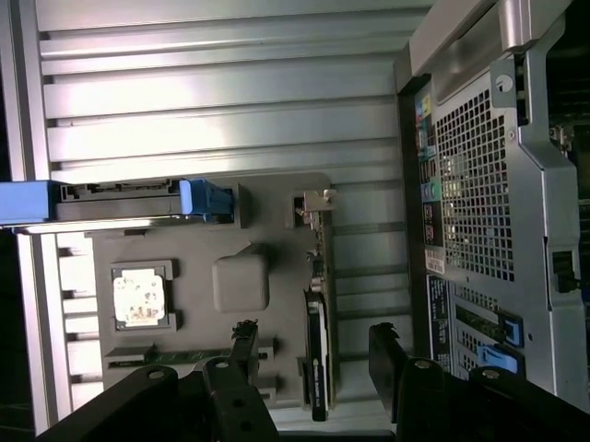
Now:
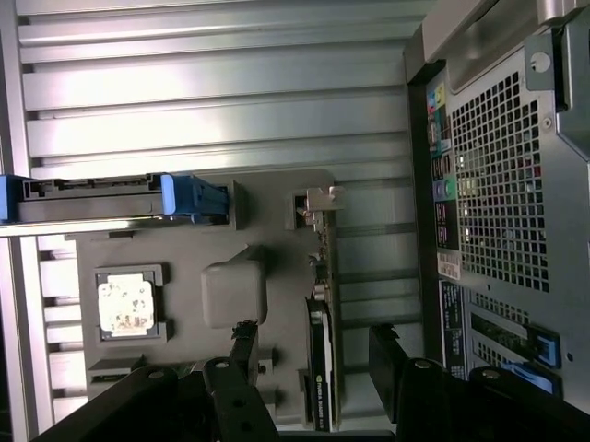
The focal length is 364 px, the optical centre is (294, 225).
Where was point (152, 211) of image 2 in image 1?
[171, 211]
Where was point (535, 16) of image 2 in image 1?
[500, 42]
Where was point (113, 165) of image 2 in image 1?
[127, 168]
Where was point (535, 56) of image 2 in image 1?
[500, 78]
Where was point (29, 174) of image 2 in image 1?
[49, 177]
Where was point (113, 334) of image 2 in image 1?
[127, 324]
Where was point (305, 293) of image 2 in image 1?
[303, 286]
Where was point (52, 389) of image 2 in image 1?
[70, 375]
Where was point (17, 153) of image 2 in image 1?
[39, 157]
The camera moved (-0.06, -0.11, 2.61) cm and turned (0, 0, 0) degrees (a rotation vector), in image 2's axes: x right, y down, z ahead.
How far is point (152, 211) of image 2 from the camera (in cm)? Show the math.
Match in image 1: (171, 211)
Lens distortion: small
Corrected for the turn = (171, 211) rotated by (0, 0, 0) degrees = (171, 211)
Disparity in x = 171 - 152 = 19 px
Pixels from centre = 171 - 294 = -123 px
Depth = (focal length * move right - pixels from centre * move ahead) / disparity = (364 * (-0.06) - (-123) * 2.61) / 19 = (-21.84 - (-321.03)) / 19 = 299.19 / 19 = 15.7 cm
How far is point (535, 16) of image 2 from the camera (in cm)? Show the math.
Match in image 1: (500, 42)
Lens distortion: small
Corrected for the turn = (500, 42) rotated by (0, 0, 0) degrees = (500, 42)
Disparity in x = 500 - 535 = -35 px
Pixels from centre = 500 - 294 = 206 px
Depth = (focal length * move right - pixels from centre * move ahead) / disparity = (364 * (-0.06) - 206 * 2.61) / (-35) = (-21.84 - 537.66) / (-35) = -559.5 / (-35) = 16.0 cm
